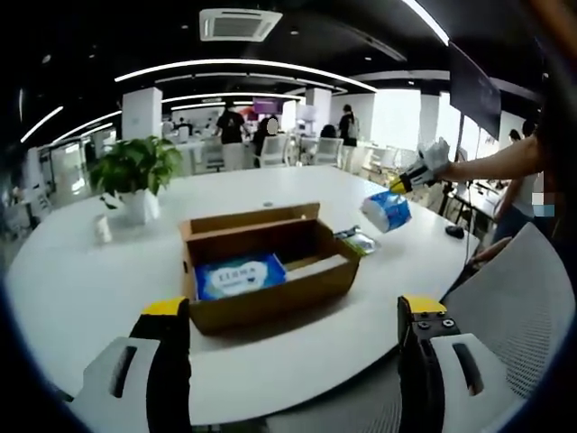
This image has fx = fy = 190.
[request] Kindly provide the distance between the blue soft pack at (386, 210) and the brown shoe box at (261, 262).
[reply] The straight-line distance between the blue soft pack at (386, 210) and the brown shoe box at (261, 262) is 305mm.
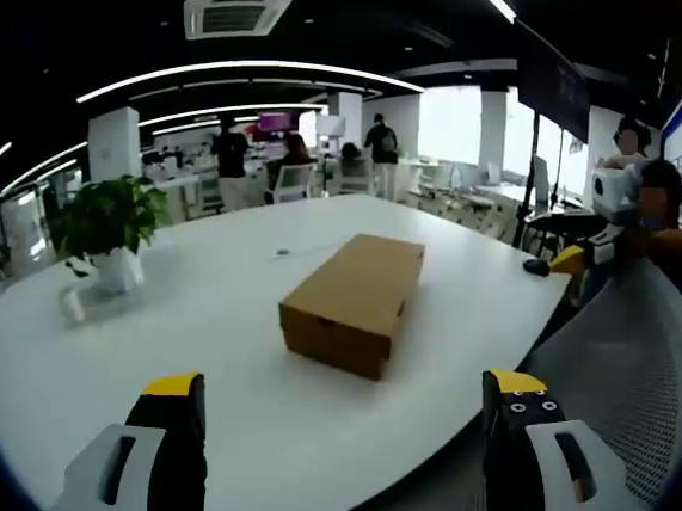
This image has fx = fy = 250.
[request] Kindly provide the distance between the point at (505, 151) and the shoe box at (352, 302).
[reply] The straight-line distance between the point at (505, 151) and the shoe box at (352, 302) is 5091mm.
